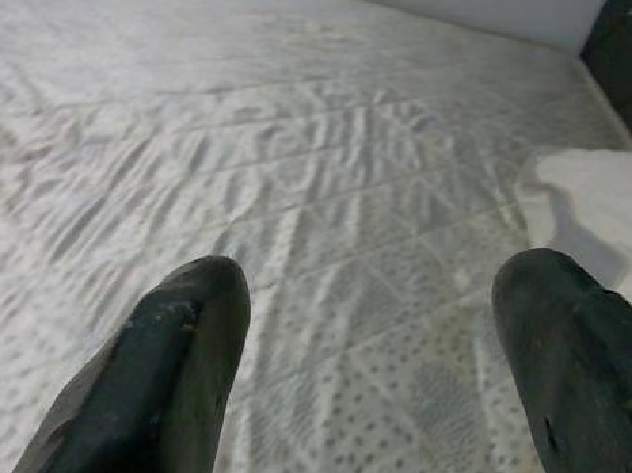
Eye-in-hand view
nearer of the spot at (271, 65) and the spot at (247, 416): the spot at (247, 416)
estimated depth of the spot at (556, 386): 7.6 centimeters
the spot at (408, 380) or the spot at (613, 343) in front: the spot at (613, 343)
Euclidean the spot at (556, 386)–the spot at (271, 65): 92.3 centimeters
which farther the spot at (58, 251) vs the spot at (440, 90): the spot at (440, 90)
